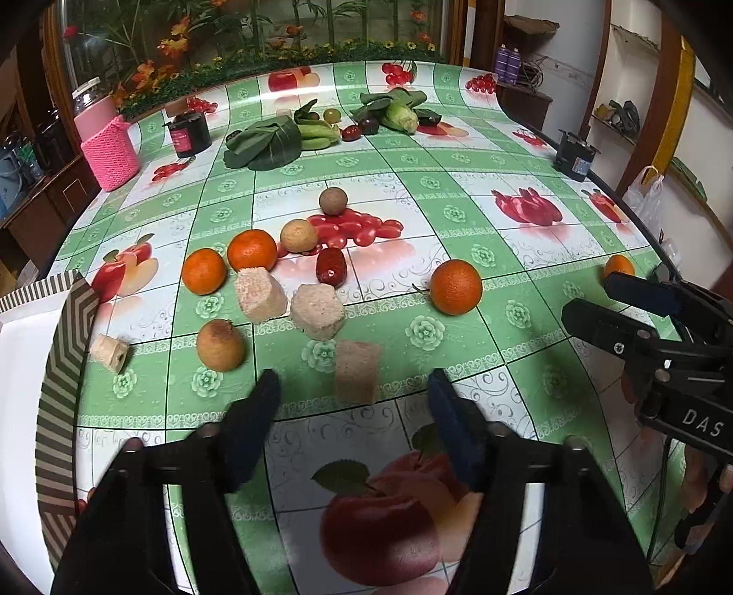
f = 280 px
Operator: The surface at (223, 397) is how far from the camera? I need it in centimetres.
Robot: 13.2
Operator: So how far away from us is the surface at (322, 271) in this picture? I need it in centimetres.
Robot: 16.2
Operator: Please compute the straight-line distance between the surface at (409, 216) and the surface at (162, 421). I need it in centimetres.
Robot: 22.1
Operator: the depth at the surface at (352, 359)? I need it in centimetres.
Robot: 12.1
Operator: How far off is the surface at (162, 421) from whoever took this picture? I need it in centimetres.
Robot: 12.0
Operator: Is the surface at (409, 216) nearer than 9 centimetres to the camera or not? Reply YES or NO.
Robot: NO
